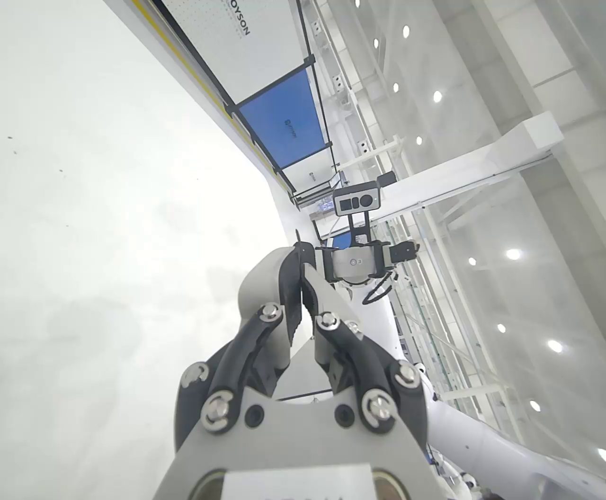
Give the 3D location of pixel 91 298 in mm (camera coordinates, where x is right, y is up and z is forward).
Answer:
(-162, -34, 165)

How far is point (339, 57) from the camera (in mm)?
4193

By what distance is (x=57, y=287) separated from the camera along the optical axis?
0.488 ft

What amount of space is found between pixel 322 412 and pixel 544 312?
4463 mm

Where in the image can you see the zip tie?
(298, 235)

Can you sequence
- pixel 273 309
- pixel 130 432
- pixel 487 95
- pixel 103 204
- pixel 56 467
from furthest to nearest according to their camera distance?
1. pixel 487 95
2. pixel 103 204
3. pixel 130 432
4. pixel 56 467
5. pixel 273 309

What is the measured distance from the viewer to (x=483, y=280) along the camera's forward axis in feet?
12.137

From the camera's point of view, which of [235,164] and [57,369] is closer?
[57,369]

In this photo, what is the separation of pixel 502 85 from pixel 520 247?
2107 millimetres

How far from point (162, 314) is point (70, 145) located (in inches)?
6.78

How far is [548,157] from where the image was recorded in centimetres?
231.8

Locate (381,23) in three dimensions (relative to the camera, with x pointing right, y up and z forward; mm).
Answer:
(1470, 4104, 3730)

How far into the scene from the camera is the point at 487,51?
2649 mm

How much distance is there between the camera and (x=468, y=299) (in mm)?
4125

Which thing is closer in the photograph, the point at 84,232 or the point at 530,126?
the point at 84,232

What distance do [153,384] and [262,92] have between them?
226.8 centimetres

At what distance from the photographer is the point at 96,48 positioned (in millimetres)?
242

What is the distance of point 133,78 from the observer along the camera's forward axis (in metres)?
0.283
